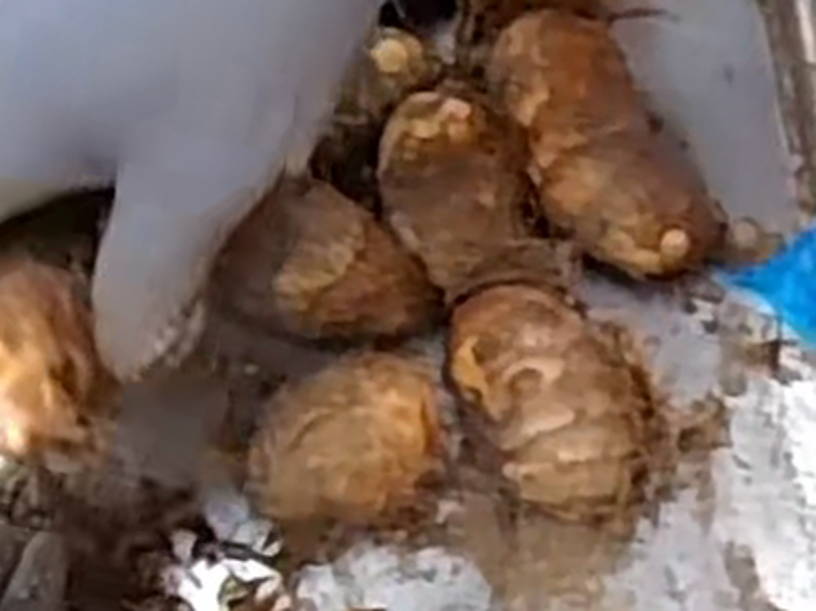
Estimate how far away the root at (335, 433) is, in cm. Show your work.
Edge pixels: (246, 452), (450, 451)
Physical size ≈ 5.4 cm
Size in pixels = √((450 - 246)² + (452 - 451)²) = 204 px
Focal length ≈ 1530 px
Distance from the camera = focal length × physical size / size in pixels = 1530 × 5.4 / 204 = 40.5 cm
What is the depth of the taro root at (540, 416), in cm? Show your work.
Edge pixels: (495, 285), (621, 516)
Physical size ≈ 7.1 cm
Size in pixels = √((621 - 495)² + (516 - 285)²) = 263 px
Distance from the camera = focal length × physical size / size in pixels = 1530 × 7.1 / 263 = 41.3 cm
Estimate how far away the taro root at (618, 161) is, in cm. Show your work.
Edge pixels: (517, 15), (673, 279)
Physical size ≈ 8.9 cm
Size in pixels = √((673 - 517)² + (279 - 15)²) = 307 px
Distance from the camera = focal length × physical size / size in pixels = 1530 × 8.9 / 307 = 44.4 cm
